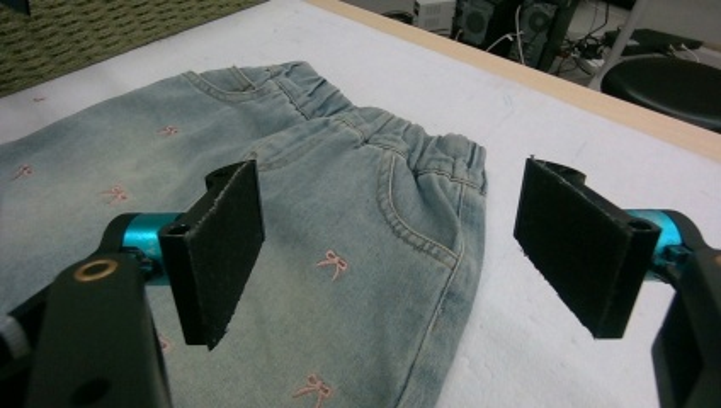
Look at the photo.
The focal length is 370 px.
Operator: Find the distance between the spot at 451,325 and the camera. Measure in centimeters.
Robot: around 20.3 centimeters
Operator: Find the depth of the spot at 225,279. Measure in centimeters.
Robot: around 8.5 centimeters
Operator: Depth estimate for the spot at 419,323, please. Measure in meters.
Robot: around 0.201 meters
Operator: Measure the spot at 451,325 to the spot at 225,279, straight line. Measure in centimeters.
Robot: around 15.2 centimeters
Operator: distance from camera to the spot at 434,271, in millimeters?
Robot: around 216 millimeters
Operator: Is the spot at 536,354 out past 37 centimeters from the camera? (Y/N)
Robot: N
